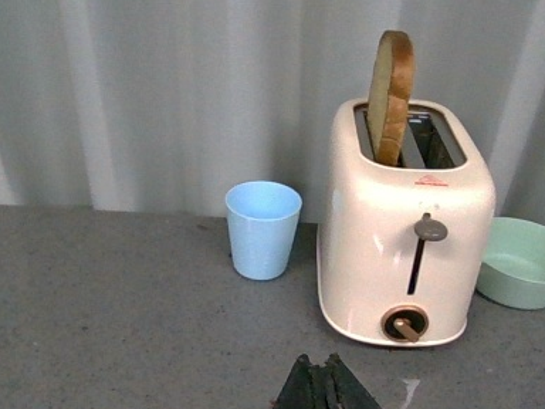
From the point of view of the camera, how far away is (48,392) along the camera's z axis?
0.445 metres

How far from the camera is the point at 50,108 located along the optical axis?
0.661 meters

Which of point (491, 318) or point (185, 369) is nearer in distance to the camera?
point (185, 369)

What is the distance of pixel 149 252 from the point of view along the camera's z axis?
2.073 feet

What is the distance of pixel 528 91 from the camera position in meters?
0.615

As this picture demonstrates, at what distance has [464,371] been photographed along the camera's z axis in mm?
492

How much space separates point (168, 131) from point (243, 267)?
193 millimetres

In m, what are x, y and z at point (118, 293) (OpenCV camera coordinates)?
(-0.156, 0.090, 0.563)

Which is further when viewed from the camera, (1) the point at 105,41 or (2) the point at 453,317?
(1) the point at 105,41

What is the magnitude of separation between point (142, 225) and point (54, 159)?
0.136m

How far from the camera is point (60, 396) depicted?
0.442m

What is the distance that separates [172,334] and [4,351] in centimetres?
14.8

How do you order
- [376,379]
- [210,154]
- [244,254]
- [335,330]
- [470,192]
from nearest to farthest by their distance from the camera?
1. [470,192]
2. [376,379]
3. [335,330]
4. [244,254]
5. [210,154]

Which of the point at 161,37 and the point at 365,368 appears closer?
the point at 365,368

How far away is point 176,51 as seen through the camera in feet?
2.035

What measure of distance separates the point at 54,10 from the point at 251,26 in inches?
8.02

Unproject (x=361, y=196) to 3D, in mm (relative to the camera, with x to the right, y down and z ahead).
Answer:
(69, -6, 448)

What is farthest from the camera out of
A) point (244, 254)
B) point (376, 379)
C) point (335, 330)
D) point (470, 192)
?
point (244, 254)

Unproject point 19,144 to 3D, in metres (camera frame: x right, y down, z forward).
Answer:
(-0.301, -0.071, 0.672)

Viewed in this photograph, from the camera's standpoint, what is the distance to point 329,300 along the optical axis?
0.512 metres

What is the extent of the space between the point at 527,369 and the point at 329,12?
39.6 cm

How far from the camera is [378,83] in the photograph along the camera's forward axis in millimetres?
531

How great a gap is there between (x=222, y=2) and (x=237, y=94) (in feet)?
0.303
